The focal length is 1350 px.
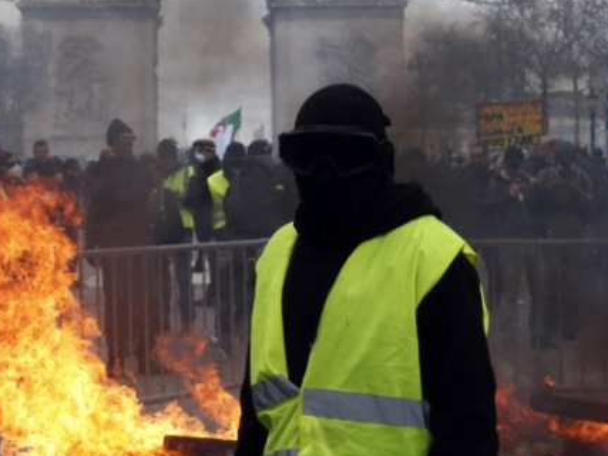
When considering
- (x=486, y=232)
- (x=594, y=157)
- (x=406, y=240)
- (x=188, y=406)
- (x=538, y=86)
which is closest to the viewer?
(x=406, y=240)

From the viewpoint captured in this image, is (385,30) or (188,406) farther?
(385,30)

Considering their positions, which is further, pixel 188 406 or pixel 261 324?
pixel 188 406

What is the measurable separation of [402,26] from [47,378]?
35772mm

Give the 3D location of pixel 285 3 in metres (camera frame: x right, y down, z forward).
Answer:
(-0.56, -6.76, 40.43)

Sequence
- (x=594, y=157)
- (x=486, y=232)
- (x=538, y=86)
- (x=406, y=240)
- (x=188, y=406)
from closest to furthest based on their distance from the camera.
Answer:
(x=406, y=240), (x=188, y=406), (x=486, y=232), (x=594, y=157), (x=538, y=86)

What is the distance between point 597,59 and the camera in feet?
105

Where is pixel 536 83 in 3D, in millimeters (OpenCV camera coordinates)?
(6569, -4088, 37716)

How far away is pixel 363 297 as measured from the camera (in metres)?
2.53

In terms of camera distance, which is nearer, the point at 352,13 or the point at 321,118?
the point at 321,118

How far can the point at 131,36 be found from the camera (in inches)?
1597

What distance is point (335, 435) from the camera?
254cm

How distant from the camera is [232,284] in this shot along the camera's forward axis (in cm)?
884

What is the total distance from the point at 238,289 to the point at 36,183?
156 inches

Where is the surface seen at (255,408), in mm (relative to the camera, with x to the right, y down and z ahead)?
(-97, 364, 2758)

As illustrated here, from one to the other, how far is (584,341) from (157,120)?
34194 mm

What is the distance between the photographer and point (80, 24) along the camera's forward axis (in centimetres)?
4043

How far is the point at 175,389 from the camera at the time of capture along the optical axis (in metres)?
8.70

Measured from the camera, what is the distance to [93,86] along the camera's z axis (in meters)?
40.0

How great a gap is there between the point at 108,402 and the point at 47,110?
35.7 m

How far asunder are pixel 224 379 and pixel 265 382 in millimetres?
6082

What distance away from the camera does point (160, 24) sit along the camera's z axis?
42436 millimetres

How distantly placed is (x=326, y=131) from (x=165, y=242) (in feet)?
32.4
